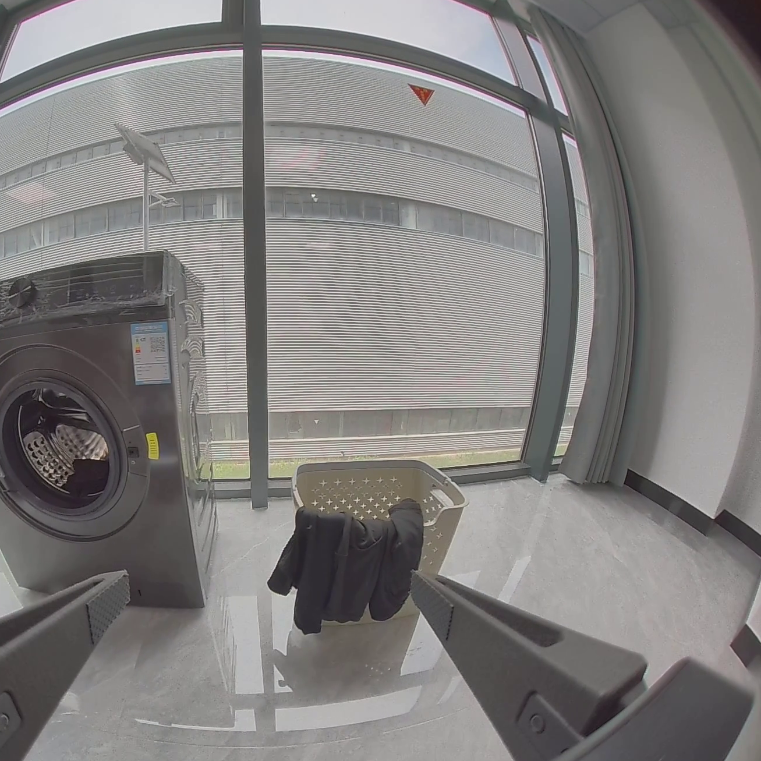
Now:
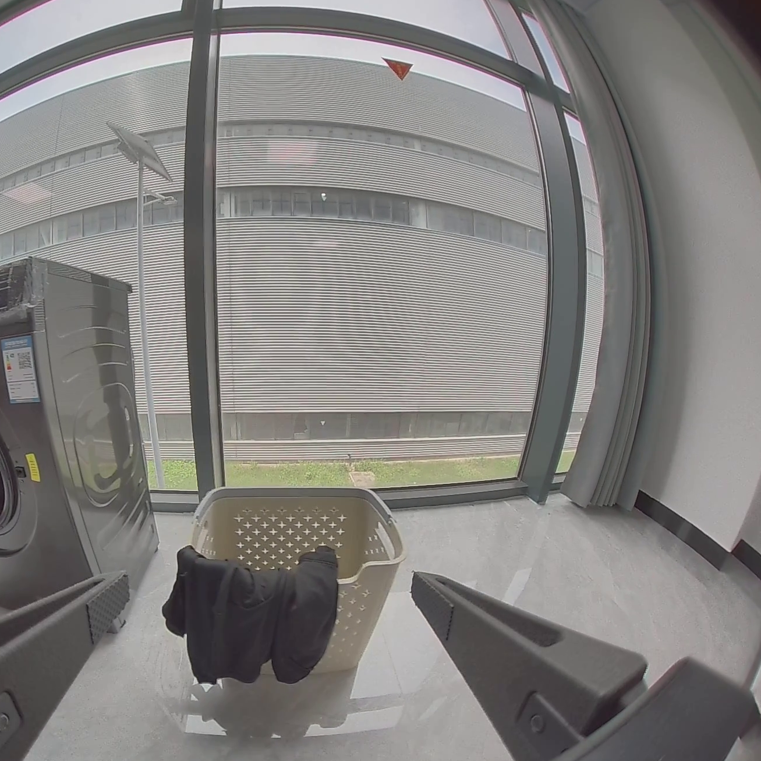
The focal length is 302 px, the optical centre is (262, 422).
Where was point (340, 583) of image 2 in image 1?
[424, 526]
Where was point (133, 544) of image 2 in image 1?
[208, 526]
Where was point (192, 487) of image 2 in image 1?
[235, 475]
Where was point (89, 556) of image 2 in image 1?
[193, 534]
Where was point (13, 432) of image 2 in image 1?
[134, 413]
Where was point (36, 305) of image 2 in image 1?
[171, 293]
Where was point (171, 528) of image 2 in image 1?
[226, 513]
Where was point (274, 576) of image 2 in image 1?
[378, 522]
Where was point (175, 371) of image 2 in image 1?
[229, 365]
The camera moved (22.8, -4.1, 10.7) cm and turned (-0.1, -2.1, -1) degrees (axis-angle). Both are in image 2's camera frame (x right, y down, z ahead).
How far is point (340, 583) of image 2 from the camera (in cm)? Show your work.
Same point in image 1: (424, 526)
Lens distortion: too large to triangulate
Estimated depth ~ 44.5 cm
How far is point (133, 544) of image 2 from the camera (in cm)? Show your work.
Same point in image 1: (208, 526)
Lens distortion: too large to triangulate
Estimated depth ~ 77.6 cm
